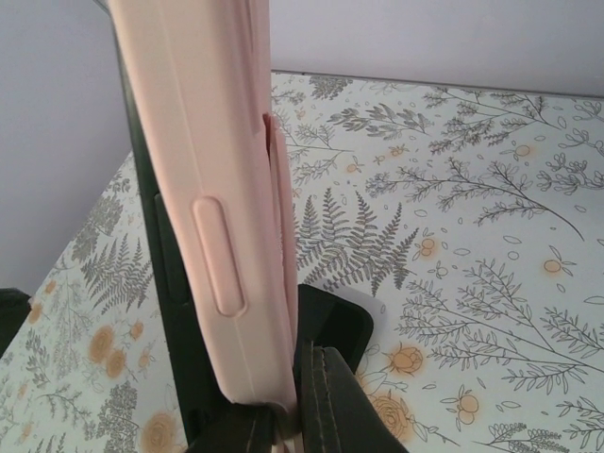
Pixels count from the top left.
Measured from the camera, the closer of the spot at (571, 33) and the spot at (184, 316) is the spot at (184, 316).
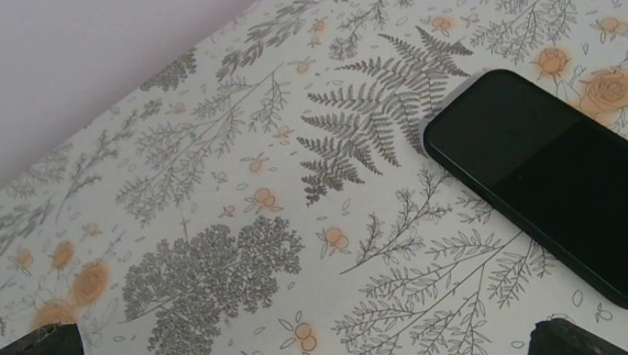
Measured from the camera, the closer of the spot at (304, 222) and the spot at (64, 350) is the spot at (64, 350).
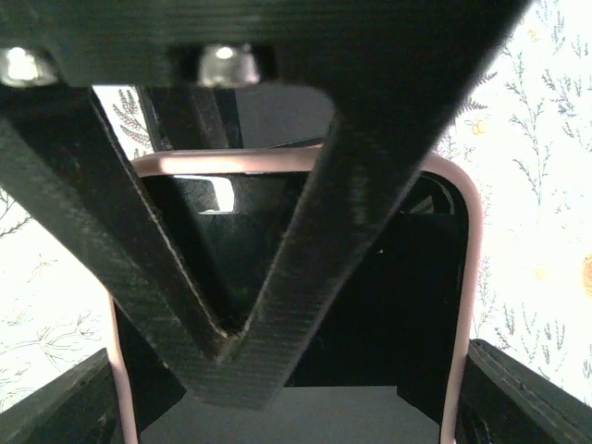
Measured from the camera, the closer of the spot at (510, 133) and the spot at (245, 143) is the spot at (245, 143).
